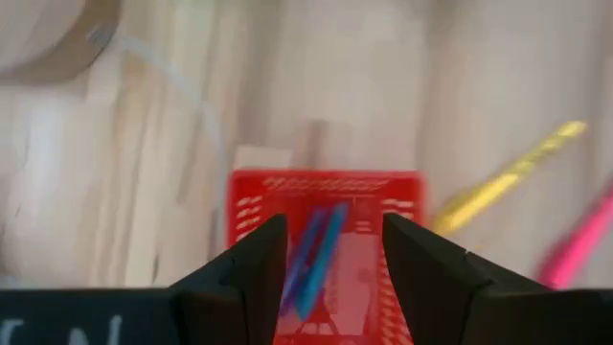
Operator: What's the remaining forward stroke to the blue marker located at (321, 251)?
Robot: 9.5 cm
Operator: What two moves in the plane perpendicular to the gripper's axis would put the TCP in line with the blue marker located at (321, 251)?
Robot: left: 0.2 cm, down: 7.2 cm
